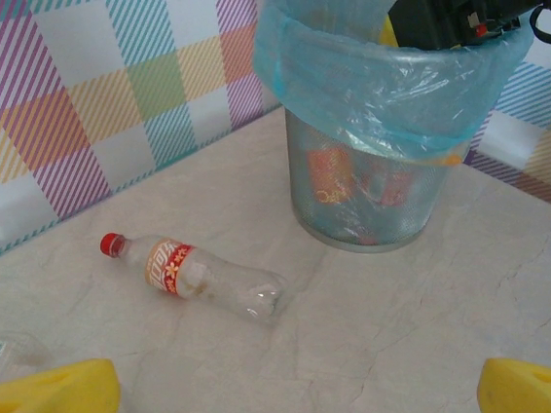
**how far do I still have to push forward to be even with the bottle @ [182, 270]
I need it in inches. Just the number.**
12.1

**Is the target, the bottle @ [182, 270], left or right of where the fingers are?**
left

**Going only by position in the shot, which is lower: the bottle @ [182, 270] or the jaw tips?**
the jaw tips

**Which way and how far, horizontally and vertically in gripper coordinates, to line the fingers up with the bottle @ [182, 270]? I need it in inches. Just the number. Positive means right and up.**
(-5.1, -6.1)

